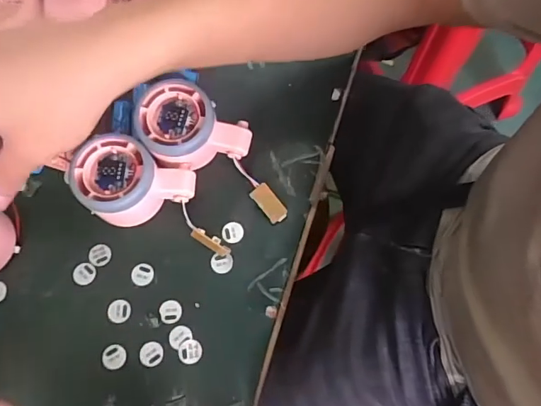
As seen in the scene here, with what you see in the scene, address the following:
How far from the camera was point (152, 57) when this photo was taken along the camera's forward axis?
26.8cm

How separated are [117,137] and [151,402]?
7.54 inches

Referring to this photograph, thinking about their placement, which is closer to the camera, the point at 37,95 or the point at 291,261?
the point at 37,95

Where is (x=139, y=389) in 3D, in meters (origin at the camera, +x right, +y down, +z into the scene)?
(-0.094, 0.133, 0.330)

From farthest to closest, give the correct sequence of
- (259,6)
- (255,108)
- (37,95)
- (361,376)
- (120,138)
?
(361,376) → (255,108) → (120,138) → (259,6) → (37,95)

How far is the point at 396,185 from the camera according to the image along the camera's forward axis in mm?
548

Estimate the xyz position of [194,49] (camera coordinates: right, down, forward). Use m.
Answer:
(-0.046, -0.092, 0.278)

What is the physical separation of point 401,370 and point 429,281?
101 mm

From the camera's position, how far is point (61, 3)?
13.82 inches

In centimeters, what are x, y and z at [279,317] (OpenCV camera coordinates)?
(0.7, 8.5, 34.4)

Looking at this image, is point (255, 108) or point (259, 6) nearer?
point (259, 6)

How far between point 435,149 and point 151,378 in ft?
1.300

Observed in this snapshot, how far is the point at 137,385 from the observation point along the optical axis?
0.330 metres

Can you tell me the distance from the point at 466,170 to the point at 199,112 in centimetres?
33.1

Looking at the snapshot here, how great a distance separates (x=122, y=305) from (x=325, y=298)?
0.917 ft

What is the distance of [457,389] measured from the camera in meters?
0.487

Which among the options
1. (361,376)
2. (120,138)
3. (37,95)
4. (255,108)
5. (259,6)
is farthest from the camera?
(361,376)

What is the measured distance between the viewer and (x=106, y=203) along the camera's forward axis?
0.320 metres

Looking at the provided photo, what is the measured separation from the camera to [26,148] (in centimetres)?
26.7

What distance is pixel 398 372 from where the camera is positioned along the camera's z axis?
49.5 cm

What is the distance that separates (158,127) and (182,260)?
103 millimetres

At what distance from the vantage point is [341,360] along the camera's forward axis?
0.520 m

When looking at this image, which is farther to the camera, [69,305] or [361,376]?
[361,376]
